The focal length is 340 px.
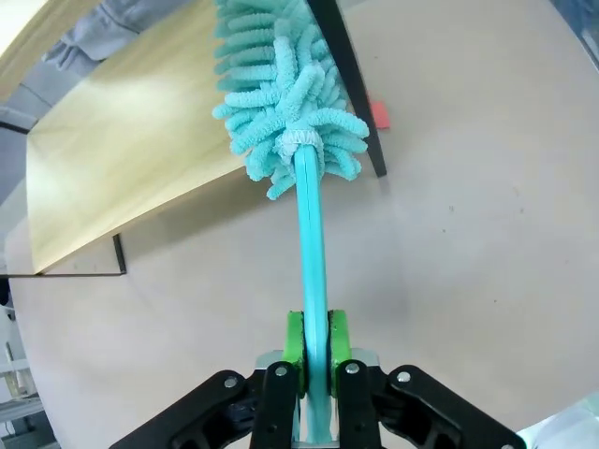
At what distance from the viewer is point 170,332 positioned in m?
0.442

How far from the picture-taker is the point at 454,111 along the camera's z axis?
0.350 metres

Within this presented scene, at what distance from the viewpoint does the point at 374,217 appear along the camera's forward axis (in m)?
0.372

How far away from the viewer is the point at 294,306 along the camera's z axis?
15.49 inches

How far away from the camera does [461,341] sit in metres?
0.336

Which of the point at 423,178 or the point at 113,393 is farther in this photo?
the point at 113,393

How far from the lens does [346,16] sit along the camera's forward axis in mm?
392

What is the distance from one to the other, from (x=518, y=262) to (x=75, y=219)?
483 millimetres

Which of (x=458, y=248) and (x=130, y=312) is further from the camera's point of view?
(x=130, y=312)

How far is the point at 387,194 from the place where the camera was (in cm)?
36.9

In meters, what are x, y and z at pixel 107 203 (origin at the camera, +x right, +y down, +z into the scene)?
(-0.182, -0.027, 0.286)

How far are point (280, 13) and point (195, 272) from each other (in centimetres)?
35.6

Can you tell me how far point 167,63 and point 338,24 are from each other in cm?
22.8

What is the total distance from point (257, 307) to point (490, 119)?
36.2cm

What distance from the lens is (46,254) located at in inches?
12.41

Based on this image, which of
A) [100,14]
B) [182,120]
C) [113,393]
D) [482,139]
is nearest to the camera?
[182,120]

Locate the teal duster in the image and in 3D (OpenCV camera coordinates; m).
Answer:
(282,94), at (-0.007, -0.061, 0.141)

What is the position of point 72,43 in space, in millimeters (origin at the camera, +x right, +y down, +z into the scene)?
(-397, -331, 432)
